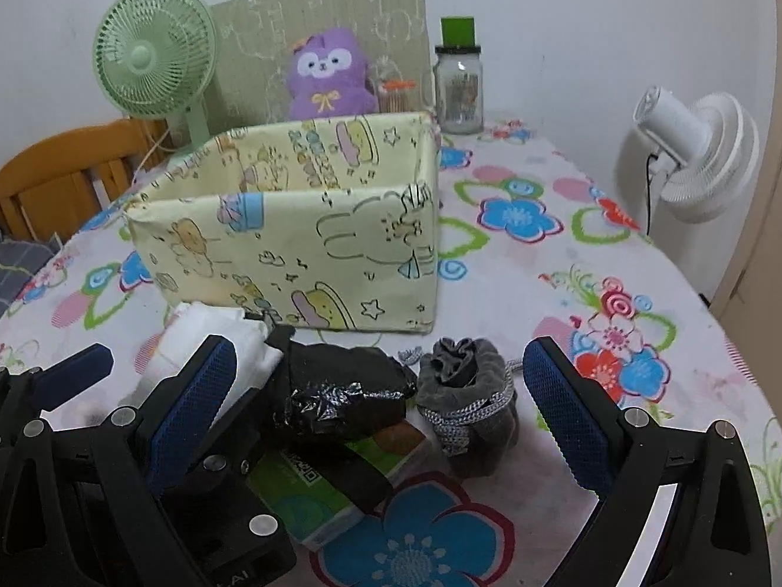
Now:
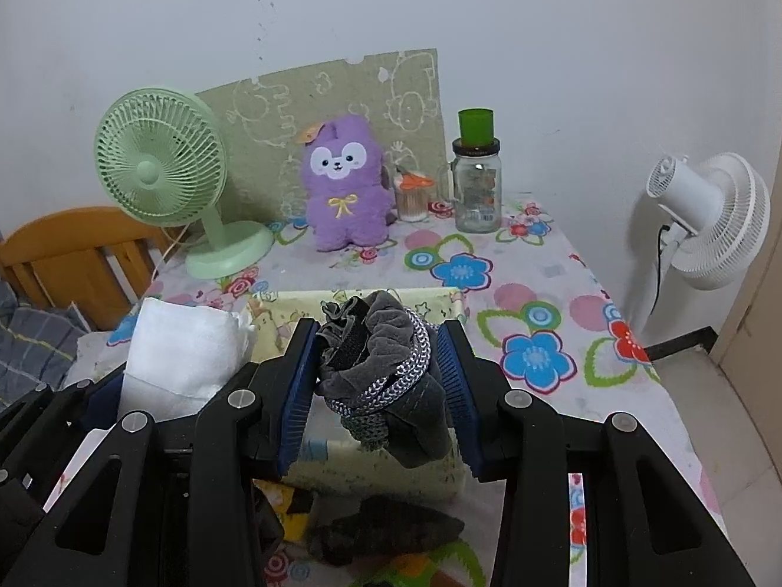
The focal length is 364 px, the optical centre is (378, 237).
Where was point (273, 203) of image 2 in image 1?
[259, 116]
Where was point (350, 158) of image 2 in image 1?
[335, 61]
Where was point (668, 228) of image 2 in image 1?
[656, 157]
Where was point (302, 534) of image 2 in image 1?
moved
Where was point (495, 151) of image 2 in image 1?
[476, 51]
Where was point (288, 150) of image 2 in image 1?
[276, 63]
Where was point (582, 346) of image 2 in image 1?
[567, 211]
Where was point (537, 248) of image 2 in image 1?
[519, 146]
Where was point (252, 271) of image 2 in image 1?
hidden
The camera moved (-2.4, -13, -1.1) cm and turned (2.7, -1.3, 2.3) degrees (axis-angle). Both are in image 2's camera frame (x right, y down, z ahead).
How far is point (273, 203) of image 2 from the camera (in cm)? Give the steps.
Same point in image 1: (259, 116)
Lens distortion: too large to triangulate
Depth by eye: about 68.3 cm
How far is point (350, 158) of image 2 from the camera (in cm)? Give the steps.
Same point in image 1: (335, 61)
Lens distortion: too large to triangulate
Depth by eye: about 55.0 cm
